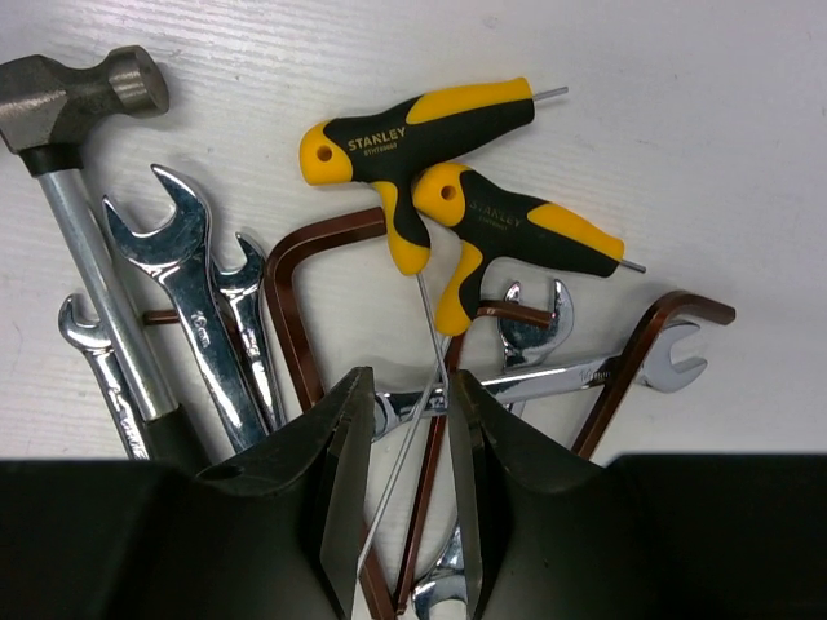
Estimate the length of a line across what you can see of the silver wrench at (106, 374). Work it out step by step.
Actual span ≈ 6.2 cm
Edges: (65, 299), (149, 452)
Apparent span = √((149 - 65)² + (452 - 299)²) = 175 px
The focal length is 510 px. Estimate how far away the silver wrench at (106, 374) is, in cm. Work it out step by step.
Depth = focal length · actual span / apparent span = 510 · 6.2 / 175 = 18.1 cm
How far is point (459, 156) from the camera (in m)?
0.169
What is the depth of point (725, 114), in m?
0.179
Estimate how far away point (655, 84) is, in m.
0.174
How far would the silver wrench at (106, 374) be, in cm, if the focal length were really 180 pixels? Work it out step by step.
Depth = focal length · actual span / apparent span = 180 · 6.2 / 175 = 6.4 cm
